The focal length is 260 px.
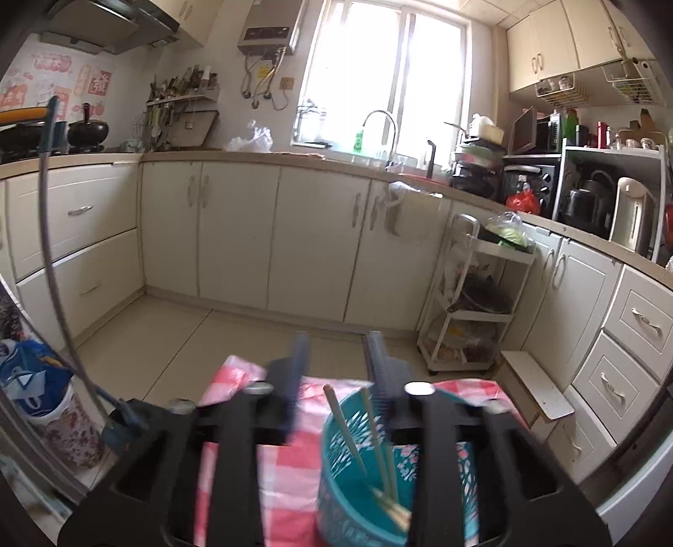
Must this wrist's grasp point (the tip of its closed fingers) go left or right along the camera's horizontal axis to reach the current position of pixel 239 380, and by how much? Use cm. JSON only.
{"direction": "left", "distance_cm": 13.7}

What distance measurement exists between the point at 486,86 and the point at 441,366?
5.996 feet

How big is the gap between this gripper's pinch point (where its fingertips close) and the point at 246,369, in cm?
28.6

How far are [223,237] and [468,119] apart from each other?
1.666 m

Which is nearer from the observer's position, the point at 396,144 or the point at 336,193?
the point at 336,193

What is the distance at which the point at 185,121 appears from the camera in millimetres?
1210

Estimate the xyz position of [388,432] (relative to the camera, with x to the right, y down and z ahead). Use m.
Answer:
(0.016, 0.047, 0.066)

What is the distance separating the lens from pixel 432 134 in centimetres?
145.0

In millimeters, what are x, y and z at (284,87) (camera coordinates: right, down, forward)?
(-311, -1150, 1276)

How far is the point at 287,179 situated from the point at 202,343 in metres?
0.776

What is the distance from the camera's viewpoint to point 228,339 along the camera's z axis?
1056mm

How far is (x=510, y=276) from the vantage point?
1.016 m

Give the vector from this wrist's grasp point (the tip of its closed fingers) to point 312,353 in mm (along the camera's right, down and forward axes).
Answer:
(-98, 307, 958)

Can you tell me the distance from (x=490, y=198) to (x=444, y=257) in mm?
630

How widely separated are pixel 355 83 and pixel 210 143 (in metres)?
0.999

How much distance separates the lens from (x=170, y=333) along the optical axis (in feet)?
3.210

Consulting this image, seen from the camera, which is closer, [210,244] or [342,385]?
[342,385]

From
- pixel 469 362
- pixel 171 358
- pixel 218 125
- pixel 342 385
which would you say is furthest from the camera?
pixel 218 125

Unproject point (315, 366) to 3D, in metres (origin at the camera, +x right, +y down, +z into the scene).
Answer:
(-0.081, 0.377, 1.013)

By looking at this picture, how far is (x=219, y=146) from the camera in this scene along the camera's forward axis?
4.522ft

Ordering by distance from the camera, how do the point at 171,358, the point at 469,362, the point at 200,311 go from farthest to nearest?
1. the point at 200,311
2. the point at 469,362
3. the point at 171,358

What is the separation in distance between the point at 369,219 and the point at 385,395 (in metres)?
1.002

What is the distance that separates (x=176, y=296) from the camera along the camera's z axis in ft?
3.893

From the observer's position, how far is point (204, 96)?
1.175m

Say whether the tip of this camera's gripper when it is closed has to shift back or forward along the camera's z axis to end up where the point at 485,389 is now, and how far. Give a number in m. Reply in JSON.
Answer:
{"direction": "forward", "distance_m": 0.240}

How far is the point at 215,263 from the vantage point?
1.116 m

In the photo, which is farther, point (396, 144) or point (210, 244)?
point (396, 144)
